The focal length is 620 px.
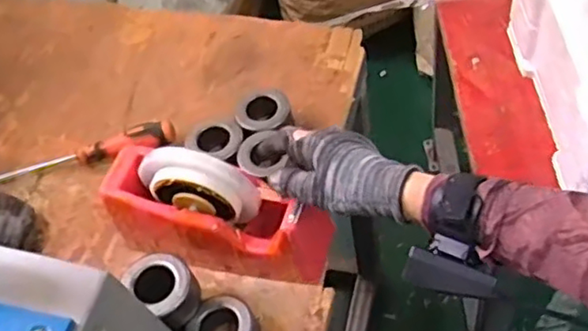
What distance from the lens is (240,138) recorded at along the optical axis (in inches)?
26.56

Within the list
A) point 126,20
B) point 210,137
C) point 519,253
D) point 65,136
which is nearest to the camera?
point 519,253

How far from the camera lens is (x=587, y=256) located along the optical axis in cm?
37.1

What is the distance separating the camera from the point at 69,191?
71.1 cm

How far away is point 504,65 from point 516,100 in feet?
0.187

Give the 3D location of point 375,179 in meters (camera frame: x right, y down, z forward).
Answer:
(0.063, 0.011, 0.469)

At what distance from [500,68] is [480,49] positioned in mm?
36

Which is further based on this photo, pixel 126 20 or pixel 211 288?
pixel 126 20

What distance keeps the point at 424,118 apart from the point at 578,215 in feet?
4.048

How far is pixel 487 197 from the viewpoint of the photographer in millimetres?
425

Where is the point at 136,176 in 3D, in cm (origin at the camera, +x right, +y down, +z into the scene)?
(-14.1, 1.1, 59.5)

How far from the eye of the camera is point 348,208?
487 millimetres

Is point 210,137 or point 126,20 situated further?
point 126,20

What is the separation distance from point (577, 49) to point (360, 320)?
78.9 cm

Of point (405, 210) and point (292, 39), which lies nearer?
point (405, 210)

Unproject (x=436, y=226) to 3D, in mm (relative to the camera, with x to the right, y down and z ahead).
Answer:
(106, 45, 450)

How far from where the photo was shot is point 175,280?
21.75 inches

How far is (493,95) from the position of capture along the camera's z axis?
65.5cm

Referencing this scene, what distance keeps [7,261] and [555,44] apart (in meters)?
0.492

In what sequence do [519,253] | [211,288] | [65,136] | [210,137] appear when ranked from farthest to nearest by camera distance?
[65,136], [210,137], [211,288], [519,253]

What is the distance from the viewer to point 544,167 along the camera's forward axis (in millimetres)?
591

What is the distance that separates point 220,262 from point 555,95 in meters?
0.366

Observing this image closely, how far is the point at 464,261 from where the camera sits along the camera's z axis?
44.6cm
